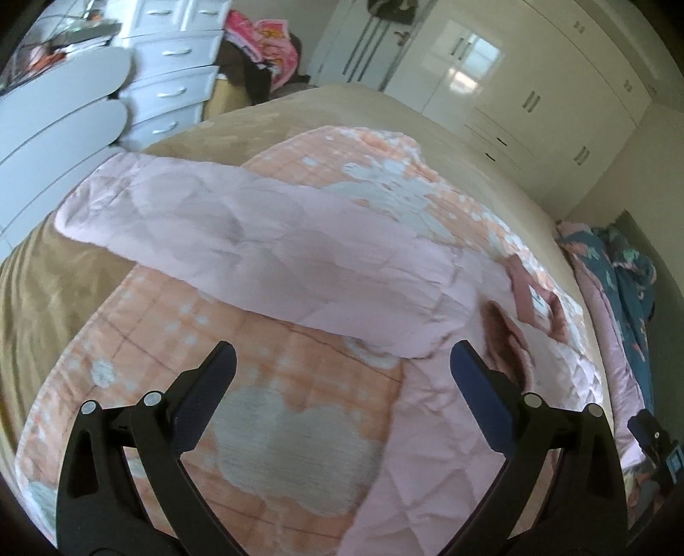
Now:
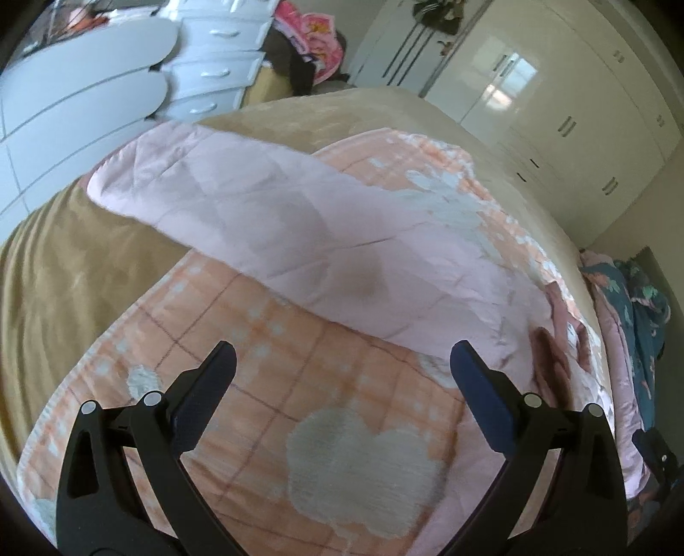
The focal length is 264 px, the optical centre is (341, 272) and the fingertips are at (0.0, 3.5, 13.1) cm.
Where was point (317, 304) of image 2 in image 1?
[234, 297]
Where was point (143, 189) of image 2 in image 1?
[96, 218]
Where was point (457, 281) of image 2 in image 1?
[382, 264]
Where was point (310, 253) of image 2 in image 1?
[224, 253]
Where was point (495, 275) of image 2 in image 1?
[434, 254]
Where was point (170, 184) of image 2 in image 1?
[116, 211]
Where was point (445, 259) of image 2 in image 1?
[368, 244]
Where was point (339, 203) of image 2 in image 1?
[259, 206]
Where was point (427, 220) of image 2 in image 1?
[351, 209]
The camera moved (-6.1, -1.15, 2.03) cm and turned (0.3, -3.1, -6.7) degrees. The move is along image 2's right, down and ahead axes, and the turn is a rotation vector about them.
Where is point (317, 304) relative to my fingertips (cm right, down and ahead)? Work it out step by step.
In image 1: (234, 297)
Lens distortion: too large to triangulate
Depth ≈ 17.8 cm
Right of the camera = (x − centre x) × depth ÷ focal length = (317 − 341) × 17.8 ÷ 264 = -1.6 cm
Down from the camera = (y − centre y) × depth ÷ focal length = (304 − 272) × 17.8 ÷ 264 = 2.2 cm
From the fingertips = (right, down, depth) − fingertips = (-1.6, 2.2, 17.8) − (0.0, 3.5, 13.1) = (-1.6, -1.3, 4.7) cm
Between the fingers? no
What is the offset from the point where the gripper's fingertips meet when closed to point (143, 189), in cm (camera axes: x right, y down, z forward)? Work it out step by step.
In image 1: (96, 218)
Lens distortion: too large to triangulate
Depth ≈ 15.5 cm
Right of the camera ≈ -15.4 cm
Down from the camera ≈ -6.5 cm
From the fingertips = (right, down, depth) − fingertips = (-15.4, -6.5, 15.5) − (0.0, 3.5, 13.1) = (-15.4, -10.0, 2.4) cm
Between the fingers? no
